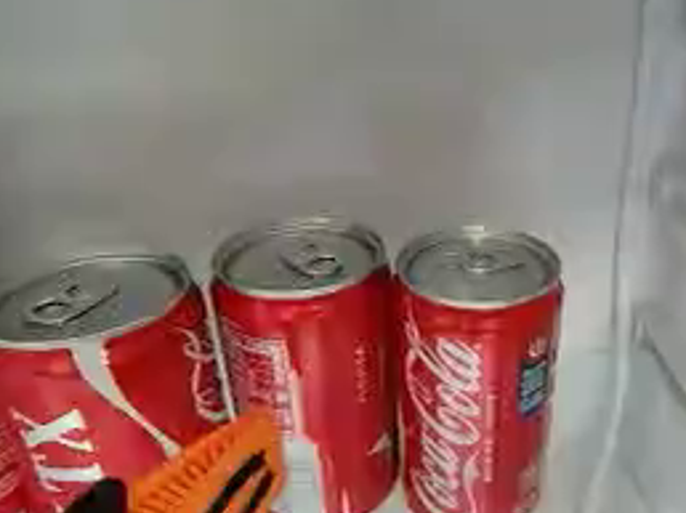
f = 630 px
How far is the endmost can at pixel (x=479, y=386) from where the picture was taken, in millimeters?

196 millimeters

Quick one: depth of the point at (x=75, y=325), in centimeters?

19.4 centimeters

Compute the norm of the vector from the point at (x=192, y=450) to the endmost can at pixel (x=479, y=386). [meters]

0.083 meters

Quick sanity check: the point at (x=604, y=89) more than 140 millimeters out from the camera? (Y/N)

Y

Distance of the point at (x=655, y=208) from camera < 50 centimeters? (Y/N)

Y

